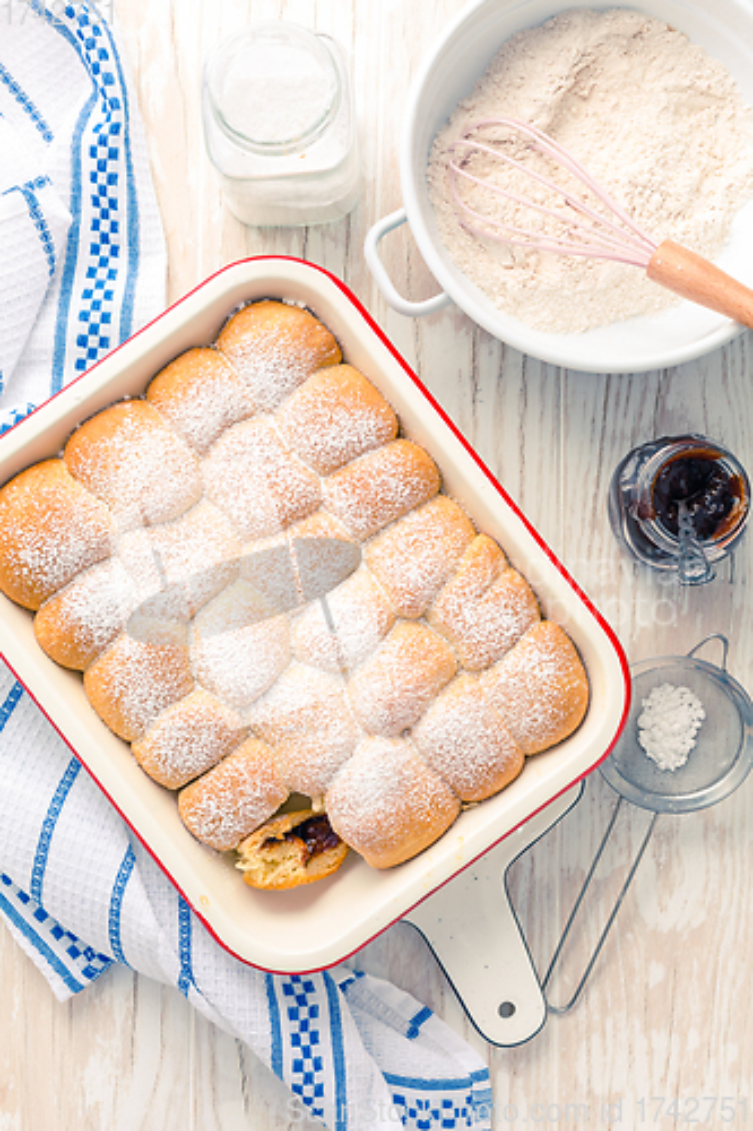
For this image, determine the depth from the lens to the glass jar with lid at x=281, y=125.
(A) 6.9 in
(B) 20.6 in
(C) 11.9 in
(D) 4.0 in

(B)

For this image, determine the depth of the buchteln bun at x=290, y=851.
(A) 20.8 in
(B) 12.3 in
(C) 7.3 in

(A)

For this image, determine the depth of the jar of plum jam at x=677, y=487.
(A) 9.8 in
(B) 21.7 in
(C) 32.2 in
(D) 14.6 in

(B)

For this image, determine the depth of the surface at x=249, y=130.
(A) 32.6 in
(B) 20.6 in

(B)

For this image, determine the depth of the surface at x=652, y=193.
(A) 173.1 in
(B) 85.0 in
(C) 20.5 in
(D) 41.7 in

(C)

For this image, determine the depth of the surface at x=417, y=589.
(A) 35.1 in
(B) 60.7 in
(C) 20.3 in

(C)

